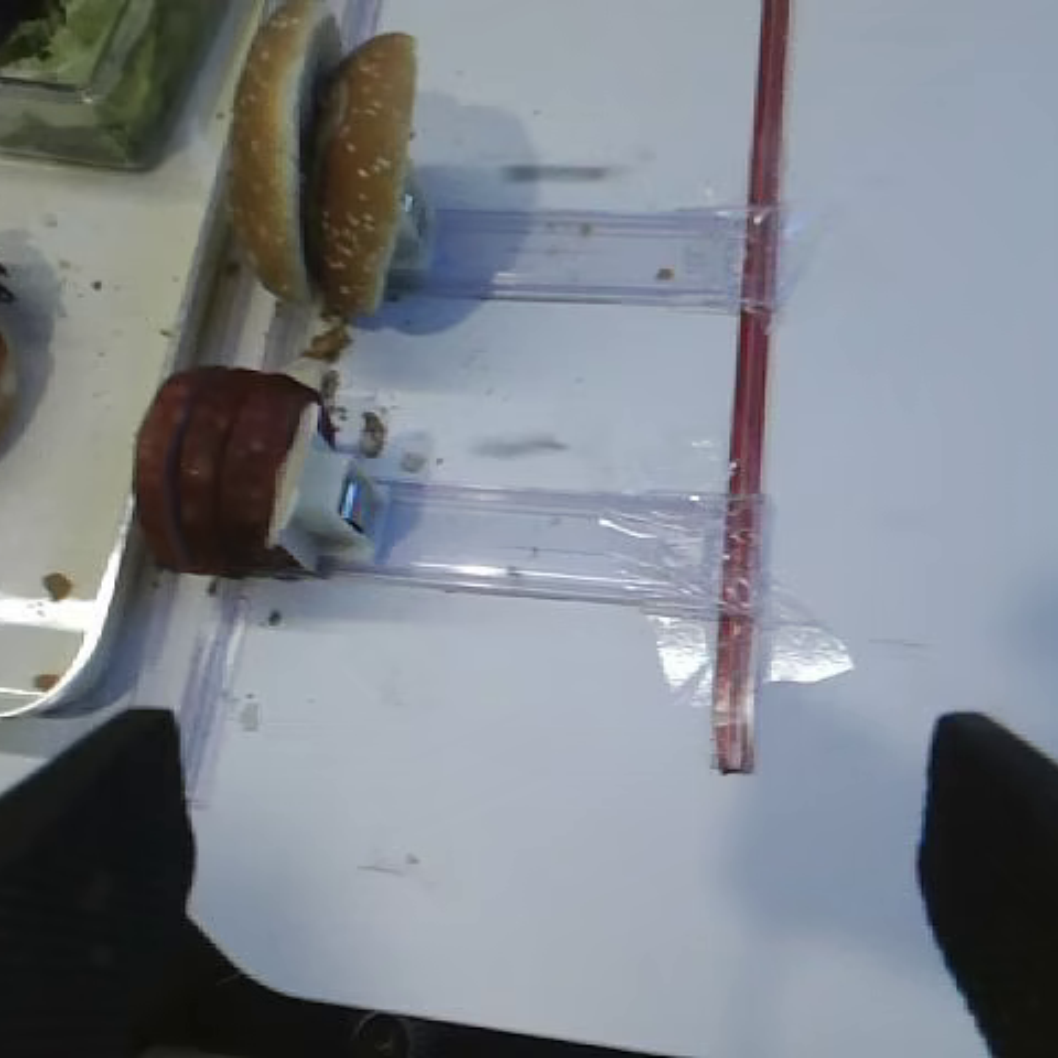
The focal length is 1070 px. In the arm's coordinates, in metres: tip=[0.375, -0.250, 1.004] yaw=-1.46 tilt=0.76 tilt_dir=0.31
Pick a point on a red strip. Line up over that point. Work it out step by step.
Red strip: at (735, 673)
Spot straight below the gripper: (684, 861)
Error right in the image ~ 0.017 m
Error up in the image ~ 0.052 m
Image right, in the arm's axes = (cos(yaw), sin(yaw)) = (cos(-1.46), sin(-1.46)) = (0.111, -0.994)
Image up, in the arm's axes = (-sin(yaw), cos(yaw)) = (0.994, 0.111)
Move = error right * image right + error up * image up = 0.017 * (0.111, -0.994) + 0.052 * (0.994, 0.111) = (0.054, -0.011) m
Target = tip + move = (0.375, -0.250) + (0.054, -0.011) = (0.429, -0.261) m
Length of the move = sqrt(0.054**2 + (-0.011)**2) = 0.055 m
Lined up to begin with (within 0.02 m)? 0.055 >= 0.02, so no
